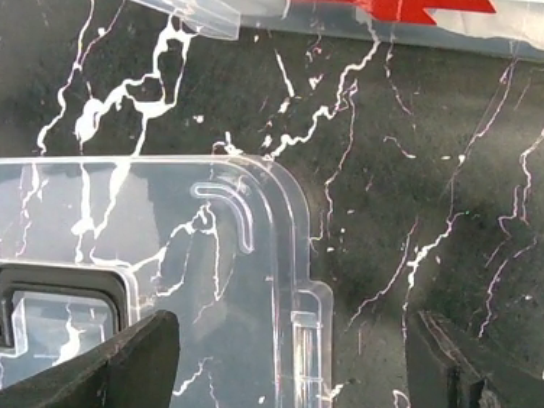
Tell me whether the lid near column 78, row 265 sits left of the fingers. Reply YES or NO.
YES.
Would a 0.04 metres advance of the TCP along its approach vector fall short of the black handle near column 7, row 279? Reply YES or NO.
YES.
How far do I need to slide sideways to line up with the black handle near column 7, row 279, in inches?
Something like 5.2 inches left.
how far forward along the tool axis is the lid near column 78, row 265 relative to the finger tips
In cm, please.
About 8.3 centimetres, forward only.
